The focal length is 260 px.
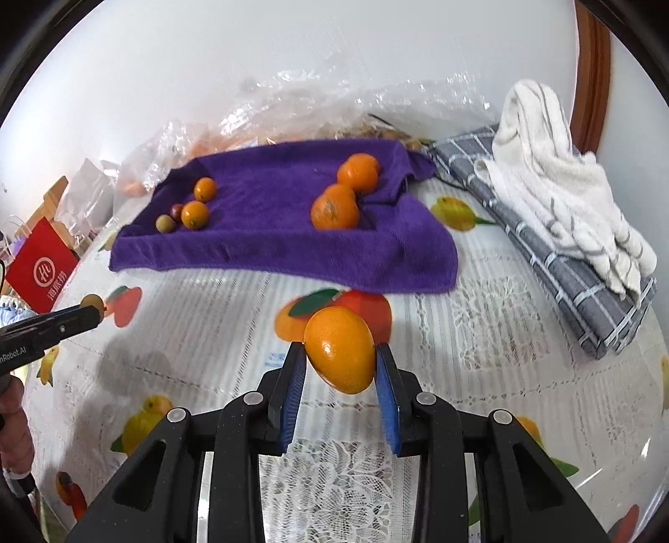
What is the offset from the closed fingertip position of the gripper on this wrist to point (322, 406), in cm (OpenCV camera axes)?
(-1.1, 3.7, 1.3)

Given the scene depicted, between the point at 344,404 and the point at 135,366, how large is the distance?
0.593 feet

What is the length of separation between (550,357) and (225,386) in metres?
0.232

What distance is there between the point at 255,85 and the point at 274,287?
1.284 ft

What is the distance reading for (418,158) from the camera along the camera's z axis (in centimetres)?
29.9

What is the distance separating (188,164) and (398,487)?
1.489 ft

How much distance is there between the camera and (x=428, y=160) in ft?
0.967

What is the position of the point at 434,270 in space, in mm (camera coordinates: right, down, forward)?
(70, -11, 181)

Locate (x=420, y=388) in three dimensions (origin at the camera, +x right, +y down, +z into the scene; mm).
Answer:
(29, 37, 84)

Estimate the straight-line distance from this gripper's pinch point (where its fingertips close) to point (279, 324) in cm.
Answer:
6.9

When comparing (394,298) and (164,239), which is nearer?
(394,298)

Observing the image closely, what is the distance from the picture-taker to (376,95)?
0.896 feet

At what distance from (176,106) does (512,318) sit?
0.651 metres

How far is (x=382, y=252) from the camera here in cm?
17.7

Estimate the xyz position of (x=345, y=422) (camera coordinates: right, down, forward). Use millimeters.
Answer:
(3, 80, 135)

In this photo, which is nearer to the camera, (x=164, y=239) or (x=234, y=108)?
(x=164, y=239)

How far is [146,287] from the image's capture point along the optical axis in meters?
0.221

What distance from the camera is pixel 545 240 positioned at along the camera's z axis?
173 mm

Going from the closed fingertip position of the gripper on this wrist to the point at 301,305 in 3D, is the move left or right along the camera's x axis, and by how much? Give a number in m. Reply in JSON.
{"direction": "left", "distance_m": 0.029}

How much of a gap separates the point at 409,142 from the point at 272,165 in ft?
0.671

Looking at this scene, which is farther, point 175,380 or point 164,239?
point 164,239

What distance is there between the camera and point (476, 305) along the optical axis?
174 mm

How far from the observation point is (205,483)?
10.5 centimetres

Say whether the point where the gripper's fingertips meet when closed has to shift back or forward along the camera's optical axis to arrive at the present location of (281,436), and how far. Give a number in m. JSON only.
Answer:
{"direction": "back", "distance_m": 0.063}

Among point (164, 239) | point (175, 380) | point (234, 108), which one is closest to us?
point (175, 380)

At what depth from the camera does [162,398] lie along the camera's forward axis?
0.146 meters

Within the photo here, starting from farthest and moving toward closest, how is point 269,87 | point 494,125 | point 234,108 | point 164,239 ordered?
1. point 234,108
2. point 269,87
3. point 494,125
4. point 164,239
